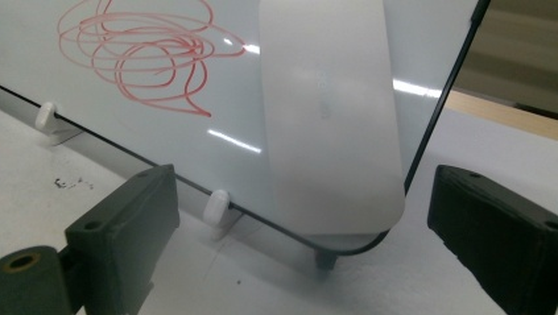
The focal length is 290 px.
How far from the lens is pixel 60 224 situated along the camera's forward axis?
7.32 inches

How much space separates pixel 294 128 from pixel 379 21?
0.210 ft

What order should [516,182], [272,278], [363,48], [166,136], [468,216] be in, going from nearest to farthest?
[468,216] < [363,48] < [272,278] < [166,136] < [516,182]

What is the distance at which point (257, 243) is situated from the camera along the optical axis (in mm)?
187

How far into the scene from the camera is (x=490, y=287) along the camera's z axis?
0.232 feet

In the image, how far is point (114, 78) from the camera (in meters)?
0.209

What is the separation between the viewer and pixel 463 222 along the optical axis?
0.258 feet

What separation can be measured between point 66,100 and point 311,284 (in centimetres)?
22.9

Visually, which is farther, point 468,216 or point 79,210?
point 79,210

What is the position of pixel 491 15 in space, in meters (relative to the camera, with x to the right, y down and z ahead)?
(0.917, -0.615, 1.233)

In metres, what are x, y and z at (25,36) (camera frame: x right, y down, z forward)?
(-0.215, -0.103, 0.242)

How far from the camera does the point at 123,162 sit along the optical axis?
0.754 ft

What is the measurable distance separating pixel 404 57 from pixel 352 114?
0.154 feet

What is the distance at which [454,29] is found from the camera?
0.142 m

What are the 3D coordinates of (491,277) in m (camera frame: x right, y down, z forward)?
(0.053, 0.030, 0.071)

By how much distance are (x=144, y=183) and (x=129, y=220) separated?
0.016 meters

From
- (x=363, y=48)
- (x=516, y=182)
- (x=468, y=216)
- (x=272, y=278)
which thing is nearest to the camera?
(x=468, y=216)

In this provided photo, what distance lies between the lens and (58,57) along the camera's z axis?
228 millimetres

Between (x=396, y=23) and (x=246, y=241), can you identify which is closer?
(x=396, y=23)

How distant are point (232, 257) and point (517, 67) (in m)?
1.643

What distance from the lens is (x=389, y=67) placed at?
13.0 centimetres

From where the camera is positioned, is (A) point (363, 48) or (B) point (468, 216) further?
(A) point (363, 48)

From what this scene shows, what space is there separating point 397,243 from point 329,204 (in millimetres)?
91
